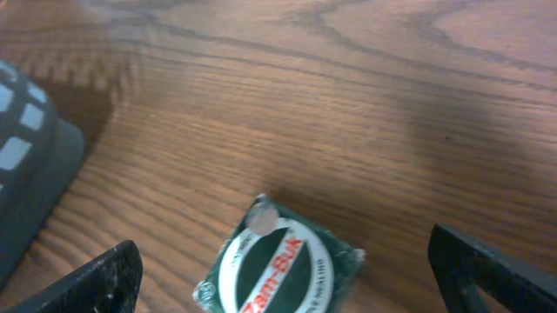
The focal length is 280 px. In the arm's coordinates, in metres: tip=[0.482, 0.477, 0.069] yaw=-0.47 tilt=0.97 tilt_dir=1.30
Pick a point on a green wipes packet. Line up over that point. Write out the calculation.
Green wipes packet: pixel (287, 266)
Going straight down, the gripper lands at: (301, 274)
Error right in the image ≈ -0.006 m
Error up in the image ≈ 0.004 m
Image right, in the arm's axes = (cos(yaw), sin(yaw)) = (cos(-0.47), sin(-0.47)) = (0.892, -0.453)
Image up, in the arm's axes = (-sin(yaw), cos(yaw)) = (0.453, 0.892)
Move = error right × image right + error up × image up = -0.006 × (0.892, -0.453) + 0.004 × (0.453, 0.892) = (-0.004, 0.006) m
Goal = tip + move = (0.482, 0.477) + (-0.004, 0.006) = (0.478, 0.483) m
Distance to move = √((-0.004)² + 0.006²) = 0.007 m
Lined up already (within 0.02 m)? 0.007 < 0.02, so yes
